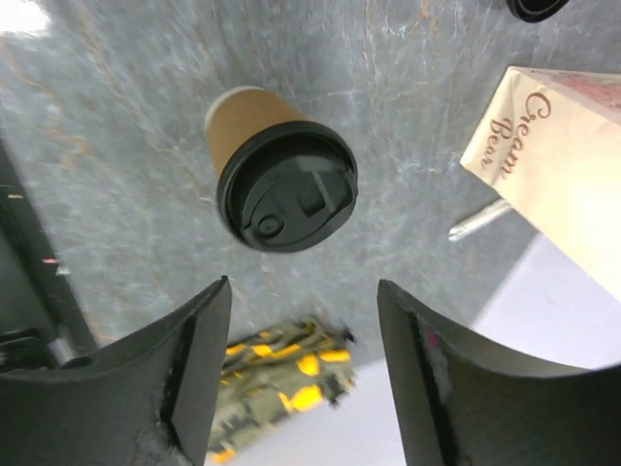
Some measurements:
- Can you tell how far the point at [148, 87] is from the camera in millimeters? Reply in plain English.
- Depth: 249 millimetres.
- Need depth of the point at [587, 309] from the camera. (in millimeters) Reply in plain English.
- Somewhere near 637 millimetres.
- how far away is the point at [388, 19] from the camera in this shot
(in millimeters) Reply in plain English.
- It's 286 millimetres away.
